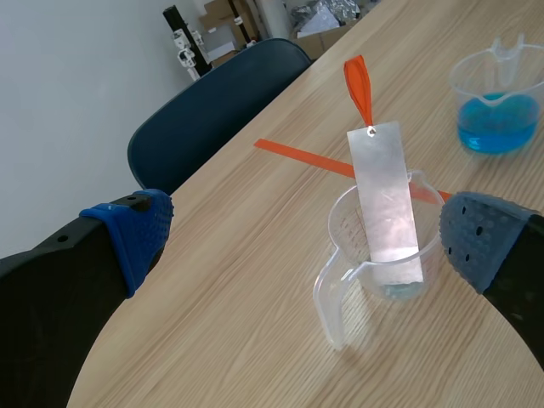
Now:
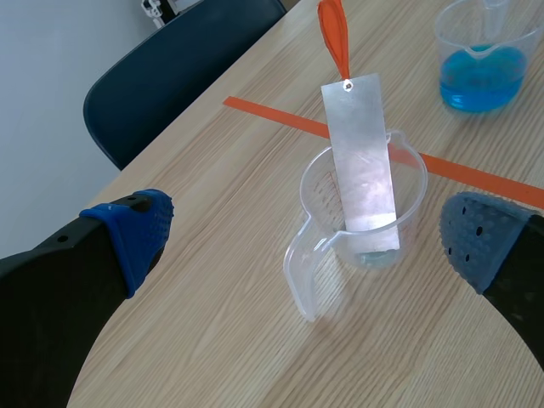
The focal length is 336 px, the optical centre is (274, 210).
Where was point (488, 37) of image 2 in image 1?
[501, 87]
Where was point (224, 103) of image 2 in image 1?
[255, 145]
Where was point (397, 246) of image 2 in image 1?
[420, 279]
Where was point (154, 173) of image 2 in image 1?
[189, 209]
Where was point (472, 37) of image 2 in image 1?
[486, 87]
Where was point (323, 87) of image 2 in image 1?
[349, 133]
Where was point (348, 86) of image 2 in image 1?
[371, 132]
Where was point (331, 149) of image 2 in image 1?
[356, 187]
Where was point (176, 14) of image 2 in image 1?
[208, 63]
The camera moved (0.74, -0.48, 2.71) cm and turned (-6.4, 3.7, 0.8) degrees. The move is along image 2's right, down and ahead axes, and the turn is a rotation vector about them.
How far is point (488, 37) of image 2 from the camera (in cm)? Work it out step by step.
Same point in image 1: (501, 87)
Lens distortion: small
Without the rotation = (501, 87) rotated by (6.4, -3.7, -0.8) degrees = (479, 45)
Parallax in x = 479 - 488 = -9 px, too small to triangulate
Estimated depth ≈ 36.2 cm
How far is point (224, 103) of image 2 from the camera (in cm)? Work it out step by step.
Same point in image 1: (255, 145)
Lens distortion: small
Without the rotation = (255, 145) rotated by (6.4, -3.7, -0.8) degrees = (231, 105)
Parallax in x = 231 - 224 = 7 px, too small to triangulate
Estimated depth ≈ 52.9 cm
